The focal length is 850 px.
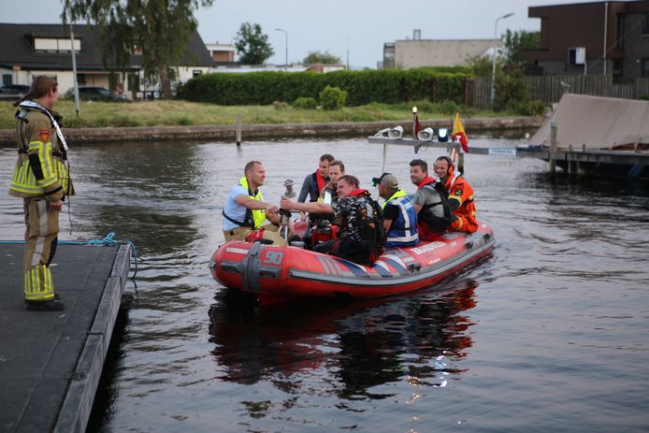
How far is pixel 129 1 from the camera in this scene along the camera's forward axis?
47.7 meters

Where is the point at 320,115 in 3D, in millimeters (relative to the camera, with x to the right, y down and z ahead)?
(-237, -5692, 47781)

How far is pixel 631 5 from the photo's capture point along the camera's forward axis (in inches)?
2245

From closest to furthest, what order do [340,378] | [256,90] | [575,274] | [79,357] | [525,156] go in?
[79,357]
[340,378]
[575,274]
[525,156]
[256,90]

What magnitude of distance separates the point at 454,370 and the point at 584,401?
139 centimetres

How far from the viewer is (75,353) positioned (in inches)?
287

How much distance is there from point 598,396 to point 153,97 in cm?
5126

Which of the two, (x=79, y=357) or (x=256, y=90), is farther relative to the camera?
(x=256, y=90)

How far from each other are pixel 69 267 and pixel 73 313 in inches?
84.3

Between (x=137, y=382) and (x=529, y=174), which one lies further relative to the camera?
(x=529, y=174)

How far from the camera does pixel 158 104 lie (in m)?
48.5

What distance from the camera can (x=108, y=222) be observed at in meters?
18.1

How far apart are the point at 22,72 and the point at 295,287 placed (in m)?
58.2

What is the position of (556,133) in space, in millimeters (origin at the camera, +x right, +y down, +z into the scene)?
(7332, -2626, 26750)

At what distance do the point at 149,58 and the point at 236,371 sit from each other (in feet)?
142

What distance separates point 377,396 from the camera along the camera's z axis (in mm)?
8180

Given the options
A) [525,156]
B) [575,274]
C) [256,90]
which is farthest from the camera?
[256,90]

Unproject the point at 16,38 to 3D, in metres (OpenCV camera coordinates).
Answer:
(-23.99, -13.83, 66.00)

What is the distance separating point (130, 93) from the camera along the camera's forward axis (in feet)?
209

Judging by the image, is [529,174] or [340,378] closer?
[340,378]

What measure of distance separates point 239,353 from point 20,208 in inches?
470

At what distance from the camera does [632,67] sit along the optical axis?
58.0 meters

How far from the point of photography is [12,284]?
956 centimetres
